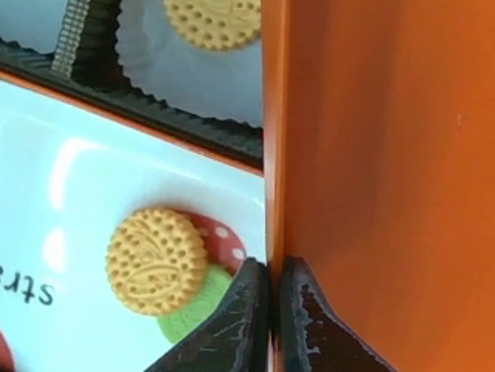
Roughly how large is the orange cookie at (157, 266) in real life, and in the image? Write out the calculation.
Physical size ≈ 4.7 cm
Edges: (157, 209), (157, 315)
Size in pixels = 315 - 209 = 106 px
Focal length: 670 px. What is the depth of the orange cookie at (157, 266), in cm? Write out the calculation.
Depth = focal length * physical size / size in pixels = 670 * 4.7 / 106 = 29.7 cm
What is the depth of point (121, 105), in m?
0.265
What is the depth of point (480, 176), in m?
0.154
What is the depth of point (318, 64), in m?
0.132
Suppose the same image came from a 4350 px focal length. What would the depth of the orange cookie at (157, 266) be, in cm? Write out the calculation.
Depth = focal length * physical size / size in pixels = 4350 * 4.7 / 106 = 192.9 cm
